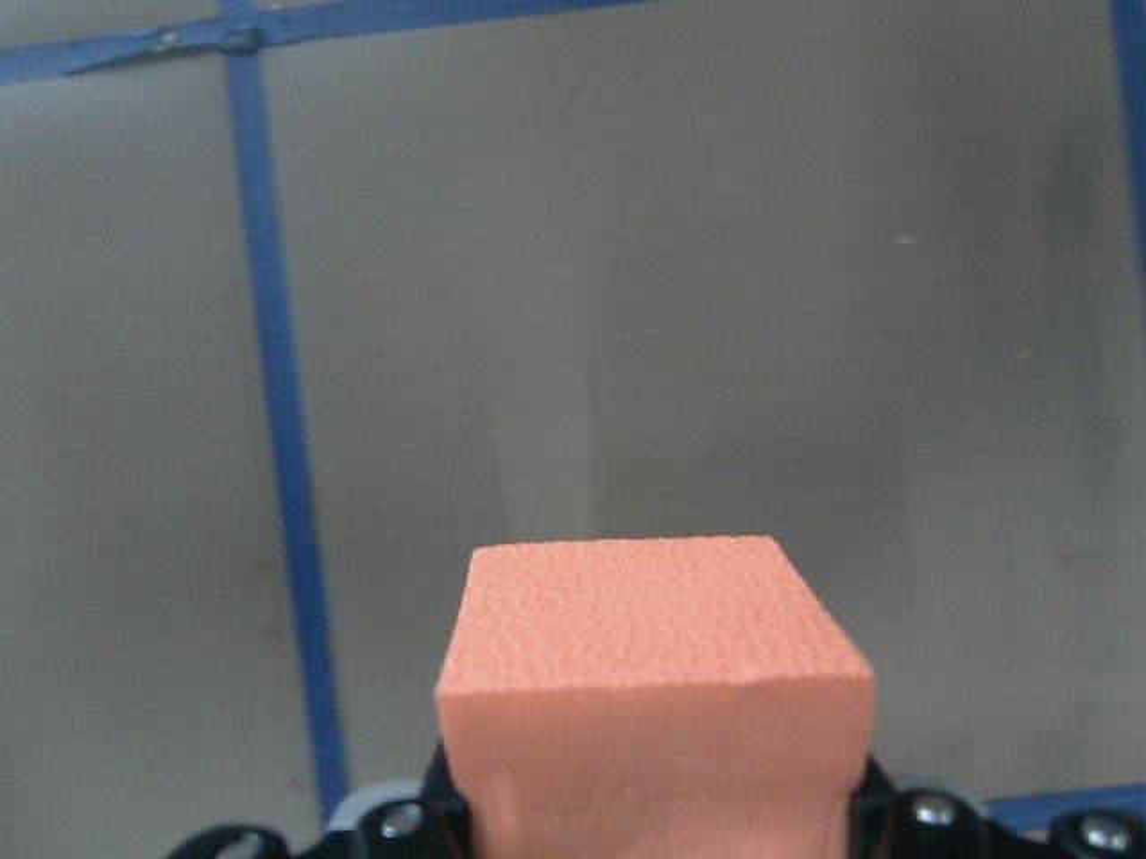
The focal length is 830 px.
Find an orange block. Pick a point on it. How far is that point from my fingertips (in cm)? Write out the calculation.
Where the fingertips would meet: at (637, 729), depth ≈ 16.0 cm
Orange block: at (654, 698), depth ≈ 12.2 cm
Ahead = object depth - fingertip depth = 12.2 - 16.0 = -3.8 cm
Right of the fingertips ≈ 0.0 cm
Down from the fingertips ≈ -1.8 cm
Straight-line distance = √(ahead² + right² + down²) = √((-3.8)² + 0.0² + (-1.8)²) = 4.2 cm
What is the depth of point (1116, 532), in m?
0.227
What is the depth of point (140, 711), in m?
0.233
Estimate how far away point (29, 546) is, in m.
0.231
